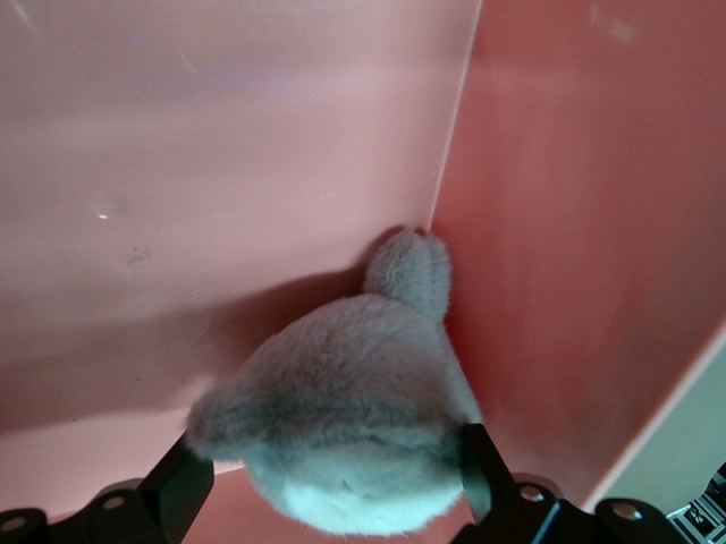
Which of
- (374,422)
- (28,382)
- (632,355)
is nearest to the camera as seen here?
(632,355)

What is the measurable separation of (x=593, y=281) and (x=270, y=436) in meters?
0.097

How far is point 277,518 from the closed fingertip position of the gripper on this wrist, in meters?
0.075

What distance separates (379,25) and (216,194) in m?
0.067

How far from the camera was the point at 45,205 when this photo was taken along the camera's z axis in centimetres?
11.7

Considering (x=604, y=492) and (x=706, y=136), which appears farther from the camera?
(x=604, y=492)

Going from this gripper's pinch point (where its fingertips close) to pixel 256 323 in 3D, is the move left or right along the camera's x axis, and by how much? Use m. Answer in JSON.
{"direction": "left", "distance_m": 0.030}

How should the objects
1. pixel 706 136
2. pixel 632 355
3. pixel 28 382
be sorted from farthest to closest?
pixel 28 382
pixel 632 355
pixel 706 136

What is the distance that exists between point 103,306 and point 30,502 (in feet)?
0.350

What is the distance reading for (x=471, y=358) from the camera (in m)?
0.158

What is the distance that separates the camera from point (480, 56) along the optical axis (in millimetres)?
131

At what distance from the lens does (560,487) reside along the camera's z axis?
0.129 metres

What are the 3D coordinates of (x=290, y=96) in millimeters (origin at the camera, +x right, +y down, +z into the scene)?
(-21, -50, 124)

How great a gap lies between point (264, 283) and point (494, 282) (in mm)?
79

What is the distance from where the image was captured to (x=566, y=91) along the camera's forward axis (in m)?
0.107

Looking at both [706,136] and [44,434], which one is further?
[44,434]

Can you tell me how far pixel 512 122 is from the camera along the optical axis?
124mm

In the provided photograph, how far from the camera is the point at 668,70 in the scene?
0.086 metres

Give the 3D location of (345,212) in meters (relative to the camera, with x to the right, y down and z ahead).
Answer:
(-0.007, -0.021, 0.152)

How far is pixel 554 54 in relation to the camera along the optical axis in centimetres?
10.8

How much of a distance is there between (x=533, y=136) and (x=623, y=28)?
31mm

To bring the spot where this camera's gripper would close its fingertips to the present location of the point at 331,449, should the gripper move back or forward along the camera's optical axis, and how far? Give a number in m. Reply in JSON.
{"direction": "back", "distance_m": 0.041}

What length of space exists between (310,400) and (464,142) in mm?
95

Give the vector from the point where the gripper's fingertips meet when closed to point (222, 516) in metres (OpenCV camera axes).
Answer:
(-0.055, 0.053, 0.038)

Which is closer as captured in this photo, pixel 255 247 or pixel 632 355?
pixel 632 355

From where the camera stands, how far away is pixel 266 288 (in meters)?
0.158

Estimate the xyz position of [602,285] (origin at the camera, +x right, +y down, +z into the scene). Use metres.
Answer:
(0.058, 0.003, 0.106)
